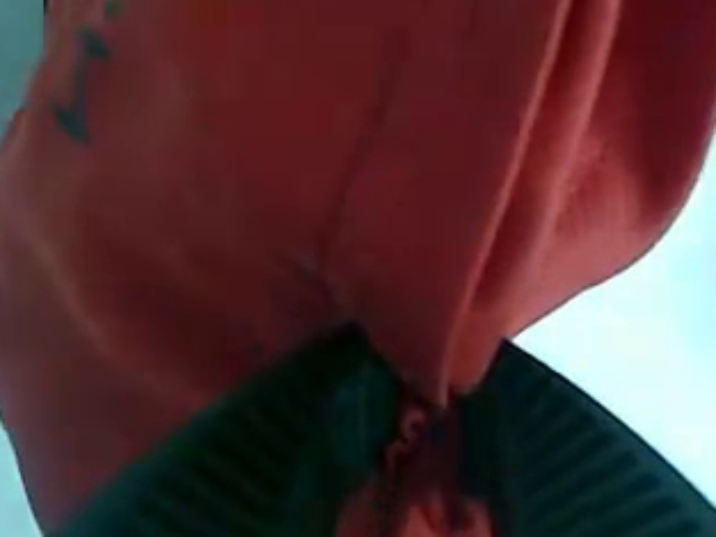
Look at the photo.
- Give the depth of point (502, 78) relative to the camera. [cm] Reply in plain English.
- Point (502, 78) has a depth from the camera of 10.7 centimeters.
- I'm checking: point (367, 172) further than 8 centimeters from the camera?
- Yep
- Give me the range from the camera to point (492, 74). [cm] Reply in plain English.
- From where the picture was taken, point (492, 74) is about 10.8 centimeters away.
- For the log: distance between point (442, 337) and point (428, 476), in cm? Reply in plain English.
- The distance from point (442, 337) to point (428, 476) is 2.1 centimeters.
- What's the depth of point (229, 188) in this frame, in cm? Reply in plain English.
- Looking through the camera, point (229, 188) is about 13.0 centimeters away.
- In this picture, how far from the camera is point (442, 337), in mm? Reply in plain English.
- Relative to the camera, point (442, 337) sits at a depth of 117 millimeters.
